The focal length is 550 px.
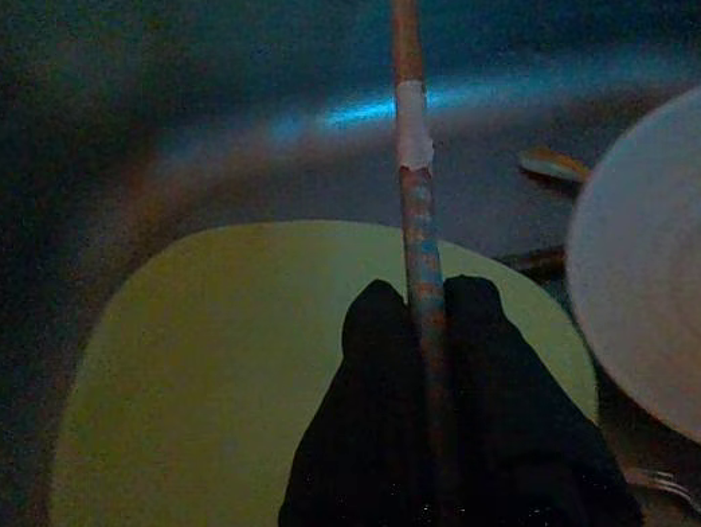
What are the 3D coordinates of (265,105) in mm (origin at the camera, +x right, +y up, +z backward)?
(-46, 86, -303)

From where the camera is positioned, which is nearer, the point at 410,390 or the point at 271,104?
the point at 410,390

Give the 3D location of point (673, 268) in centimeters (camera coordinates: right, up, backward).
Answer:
(14.4, -0.2, -23.3)

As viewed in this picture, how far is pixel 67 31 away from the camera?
0.24 m

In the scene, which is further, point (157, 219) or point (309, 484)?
point (157, 219)

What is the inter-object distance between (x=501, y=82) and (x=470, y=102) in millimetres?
21

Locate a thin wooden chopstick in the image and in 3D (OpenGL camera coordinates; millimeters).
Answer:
(412, 187), at (12, 15, -107)

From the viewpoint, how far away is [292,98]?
30.3 cm

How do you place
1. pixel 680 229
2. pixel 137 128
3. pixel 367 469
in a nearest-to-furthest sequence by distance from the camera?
pixel 367 469 → pixel 680 229 → pixel 137 128

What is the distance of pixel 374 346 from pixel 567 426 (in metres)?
0.03

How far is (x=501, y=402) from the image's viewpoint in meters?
0.06

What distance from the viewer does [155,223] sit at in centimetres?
29.6

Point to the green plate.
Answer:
(203, 402)

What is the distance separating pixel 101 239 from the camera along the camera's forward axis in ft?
0.92

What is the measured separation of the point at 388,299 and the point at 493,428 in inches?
1.30

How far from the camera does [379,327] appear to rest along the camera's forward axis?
0.267 ft

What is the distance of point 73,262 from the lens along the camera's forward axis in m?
0.27

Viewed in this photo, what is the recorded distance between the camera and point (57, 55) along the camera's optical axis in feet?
0.80
